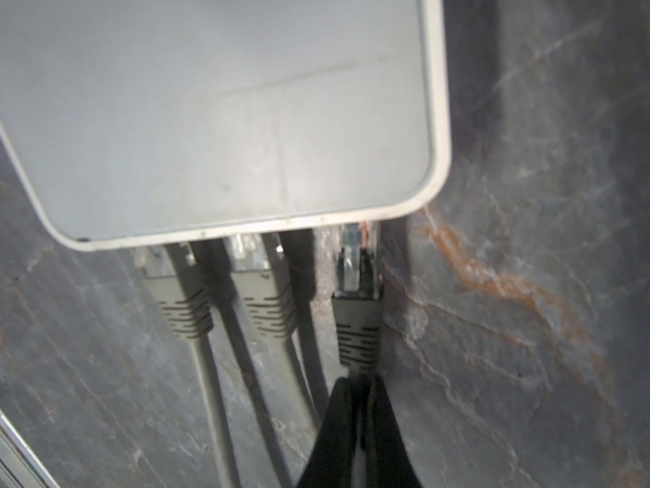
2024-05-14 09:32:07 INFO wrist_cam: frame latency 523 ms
In this photo, does the point at column 643, row 170 lie less than 4 centimetres from the point the shot was taken from?
=> Nope
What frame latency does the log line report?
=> The log line reports a frame latency of 523 ms.
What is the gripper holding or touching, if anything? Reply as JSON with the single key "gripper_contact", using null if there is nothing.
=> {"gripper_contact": "grey network cable"}
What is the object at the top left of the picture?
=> It is a flat grey device with a white rim, which looks like a network switch or router.
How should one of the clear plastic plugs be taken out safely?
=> Press its latch, then pull gently straight out.
